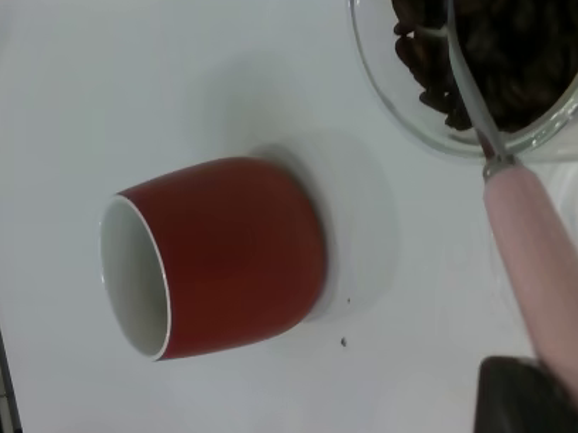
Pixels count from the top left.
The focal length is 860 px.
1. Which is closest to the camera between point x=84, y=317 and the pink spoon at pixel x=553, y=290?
the pink spoon at pixel x=553, y=290
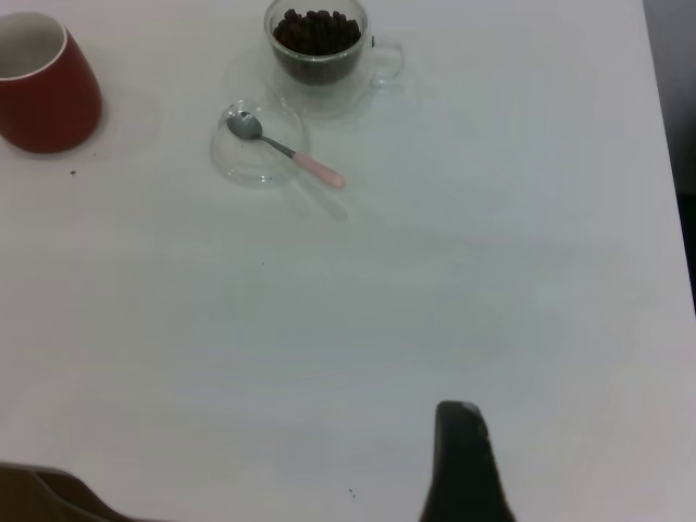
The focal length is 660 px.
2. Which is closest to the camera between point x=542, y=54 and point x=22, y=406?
point x=22, y=406
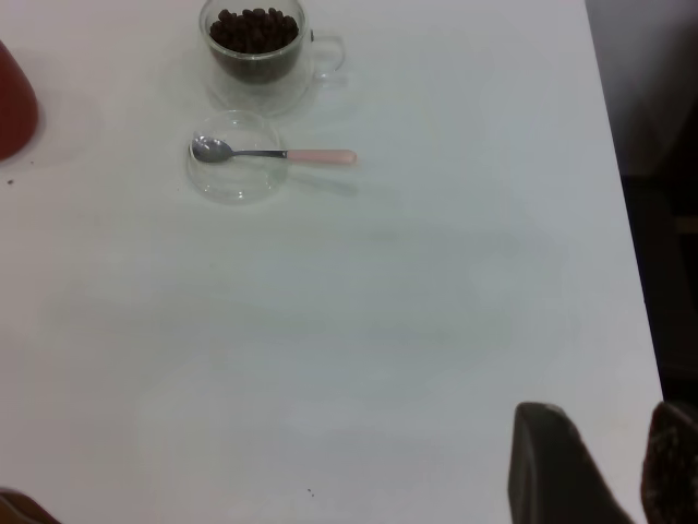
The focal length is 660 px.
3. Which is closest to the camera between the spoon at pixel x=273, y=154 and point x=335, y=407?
point x=335, y=407
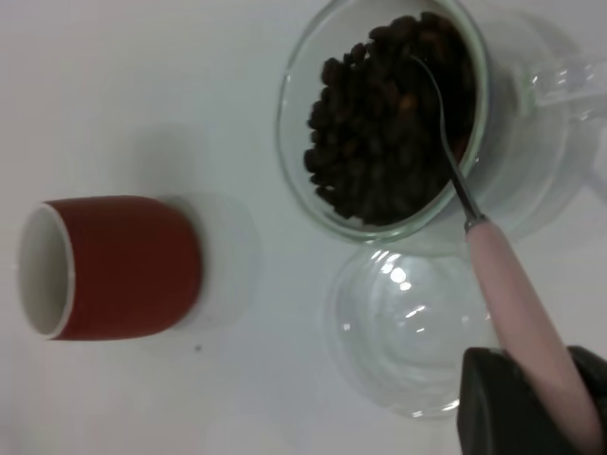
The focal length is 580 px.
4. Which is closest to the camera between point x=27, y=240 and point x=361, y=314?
point x=361, y=314
